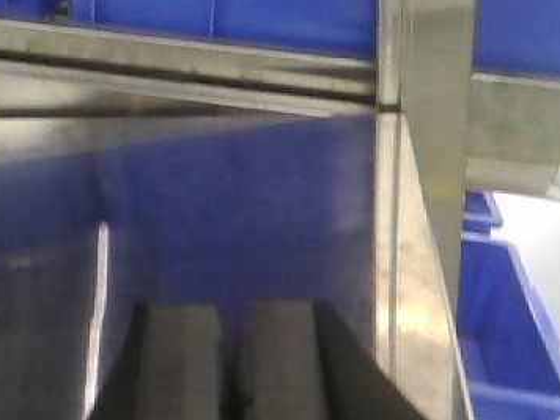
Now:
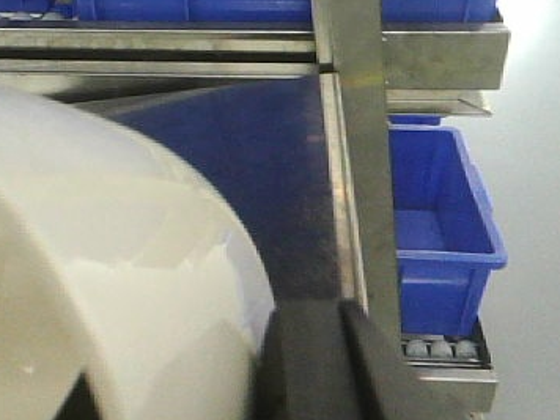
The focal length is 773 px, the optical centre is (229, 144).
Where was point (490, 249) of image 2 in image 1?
[558, 392]
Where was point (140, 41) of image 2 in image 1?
[148, 54]
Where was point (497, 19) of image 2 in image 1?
out of view
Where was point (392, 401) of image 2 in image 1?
on the gripper
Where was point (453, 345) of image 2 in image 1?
out of view
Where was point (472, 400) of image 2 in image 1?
out of view
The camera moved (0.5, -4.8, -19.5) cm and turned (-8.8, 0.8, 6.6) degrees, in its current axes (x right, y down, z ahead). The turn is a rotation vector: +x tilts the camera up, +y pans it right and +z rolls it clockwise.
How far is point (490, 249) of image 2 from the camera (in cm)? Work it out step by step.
Same point in image 1: (558, 392)
Lens distortion: small
With the camera's turn undone = (558, 392) rotated by (8.8, -0.8, -6.6) degrees = (554, 229)
Parallax in x = 554 − 490 = 64 px
Pixels from centre = 554 − 229 = 325 px
Depth = (focal length × move right − pixels from centre × move ahead) / parallax = (773 × 0.5 − 325 × (-19.5)) / 64 = (386.5 − (-6337.5)) / 64 = 6724 / 64 = 105.1 cm
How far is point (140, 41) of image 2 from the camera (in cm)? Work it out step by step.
Same point in image 1: (148, 54)
Lens distortion: small
With the camera's turn undone = (148, 54) rotated by (8.8, -0.8, -6.6) degrees = (117, -58)
Parallax in y = -58 − 41 = -99 px
Pixels from centre = -58 − 144 = -202 px
Depth = (focal length × move down − pixels from centre × move ahead) / parallax = (773 × (-4.8) − (-202) × (-19.5)) / (-99) = (-3710.4 − 3939) / (-99) = -7649.4 / (-99) = 77.3 cm
